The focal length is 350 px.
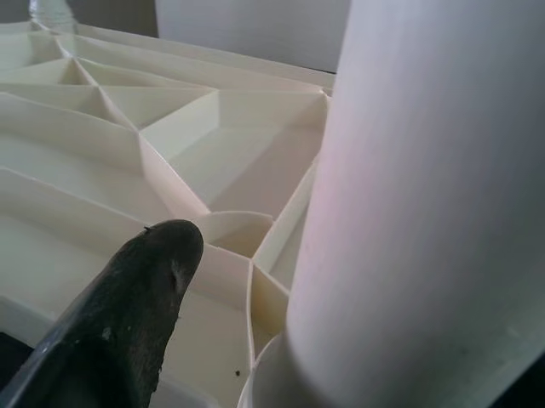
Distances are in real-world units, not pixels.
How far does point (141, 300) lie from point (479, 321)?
0.186 ft

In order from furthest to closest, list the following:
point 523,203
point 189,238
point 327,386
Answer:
point 189,238
point 327,386
point 523,203

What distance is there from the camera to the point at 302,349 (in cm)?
6.2

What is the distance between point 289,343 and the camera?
0.213ft

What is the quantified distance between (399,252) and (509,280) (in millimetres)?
13

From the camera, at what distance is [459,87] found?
3.9 centimetres

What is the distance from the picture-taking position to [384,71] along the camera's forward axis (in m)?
0.043

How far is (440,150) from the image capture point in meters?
0.042

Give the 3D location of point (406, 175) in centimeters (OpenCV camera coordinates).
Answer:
(1.7, -0.3, 4.4)

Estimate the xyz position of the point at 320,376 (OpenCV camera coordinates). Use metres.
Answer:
(0.008, 0.031, 0.061)

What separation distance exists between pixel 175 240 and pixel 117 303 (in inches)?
0.97

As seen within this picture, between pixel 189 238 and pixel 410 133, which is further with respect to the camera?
pixel 189 238

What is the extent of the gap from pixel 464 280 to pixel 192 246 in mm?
64

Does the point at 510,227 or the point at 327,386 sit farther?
the point at 327,386

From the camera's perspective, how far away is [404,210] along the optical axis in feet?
0.151

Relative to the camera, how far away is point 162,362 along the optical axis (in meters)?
0.070

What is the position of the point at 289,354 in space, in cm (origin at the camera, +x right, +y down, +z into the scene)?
(0.3, 2.9, 6.5)

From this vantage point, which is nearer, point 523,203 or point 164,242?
point 523,203

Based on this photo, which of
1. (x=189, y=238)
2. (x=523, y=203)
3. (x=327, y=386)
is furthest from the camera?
(x=189, y=238)

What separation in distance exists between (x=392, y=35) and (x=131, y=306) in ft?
0.198

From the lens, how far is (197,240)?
95 millimetres

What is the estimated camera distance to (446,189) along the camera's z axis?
0.142 feet
